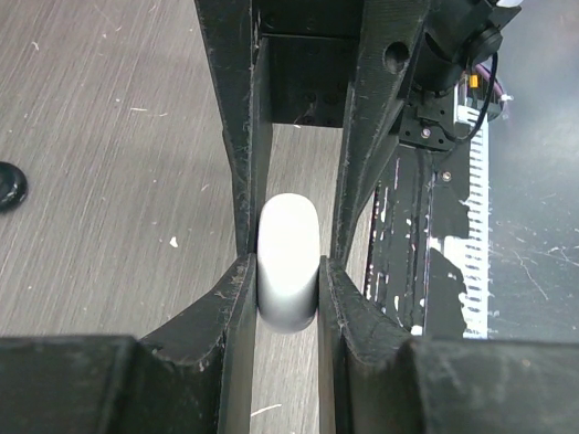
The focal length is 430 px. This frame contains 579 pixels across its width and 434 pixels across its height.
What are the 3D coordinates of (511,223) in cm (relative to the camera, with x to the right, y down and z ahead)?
(24.6, 0.7, 47.8)

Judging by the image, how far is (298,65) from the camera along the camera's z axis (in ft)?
0.586

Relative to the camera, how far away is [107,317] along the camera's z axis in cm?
38.4

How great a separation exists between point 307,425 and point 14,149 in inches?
15.10

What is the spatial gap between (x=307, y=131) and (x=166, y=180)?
0.162 metres

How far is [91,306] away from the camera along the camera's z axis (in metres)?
0.385

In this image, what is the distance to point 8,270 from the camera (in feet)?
1.262

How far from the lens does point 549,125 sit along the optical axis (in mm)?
534

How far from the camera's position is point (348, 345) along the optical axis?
0.244 ft

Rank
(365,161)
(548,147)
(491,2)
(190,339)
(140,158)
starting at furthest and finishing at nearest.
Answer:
(548,147), (140,158), (491,2), (365,161), (190,339)

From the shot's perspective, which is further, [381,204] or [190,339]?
[381,204]

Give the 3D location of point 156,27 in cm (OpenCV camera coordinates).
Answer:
(-15.5, -22.1, 49.9)

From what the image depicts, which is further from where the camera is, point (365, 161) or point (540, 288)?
point (540, 288)

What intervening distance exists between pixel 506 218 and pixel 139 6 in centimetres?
48.8

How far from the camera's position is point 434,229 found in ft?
1.509

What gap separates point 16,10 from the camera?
0.477 metres

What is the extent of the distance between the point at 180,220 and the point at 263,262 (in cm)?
30.7

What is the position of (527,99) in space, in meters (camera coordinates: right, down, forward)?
(0.302, -0.148, 0.543)

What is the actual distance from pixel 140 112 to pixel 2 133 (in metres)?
0.135

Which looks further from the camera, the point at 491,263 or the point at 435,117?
the point at 435,117

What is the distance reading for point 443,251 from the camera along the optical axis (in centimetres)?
45.3

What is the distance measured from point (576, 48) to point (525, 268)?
0.347m

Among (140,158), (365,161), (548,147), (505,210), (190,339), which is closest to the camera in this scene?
(190,339)
